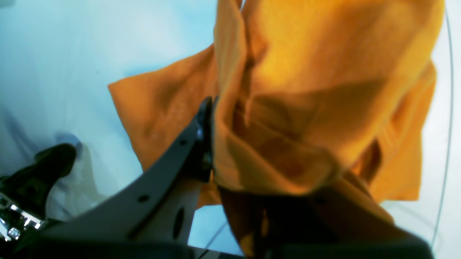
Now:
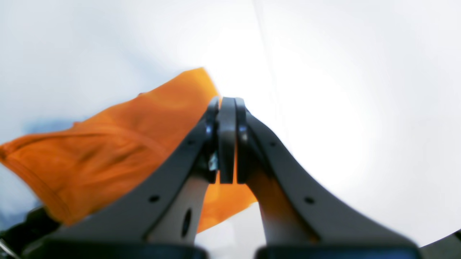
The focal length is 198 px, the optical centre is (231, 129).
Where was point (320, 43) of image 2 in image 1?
out of view
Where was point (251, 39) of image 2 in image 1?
out of view
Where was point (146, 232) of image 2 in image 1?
on the gripper
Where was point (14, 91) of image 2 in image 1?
[88, 23]
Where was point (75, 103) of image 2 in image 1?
[149, 40]
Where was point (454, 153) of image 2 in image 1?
out of view
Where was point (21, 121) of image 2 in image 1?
[95, 58]
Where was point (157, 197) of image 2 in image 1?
on the gripper
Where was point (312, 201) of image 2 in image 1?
on the gripper
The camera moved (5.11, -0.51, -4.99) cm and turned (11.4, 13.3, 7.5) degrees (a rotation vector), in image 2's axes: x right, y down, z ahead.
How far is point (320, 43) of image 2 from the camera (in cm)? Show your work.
In image 1: out of view, so can't triangulate
Depth by eye ≈ 19.8 cm
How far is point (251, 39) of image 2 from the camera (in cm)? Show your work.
In image 1: out of view, so can't triangulate
Depth by eye ≈ 20.4 cm
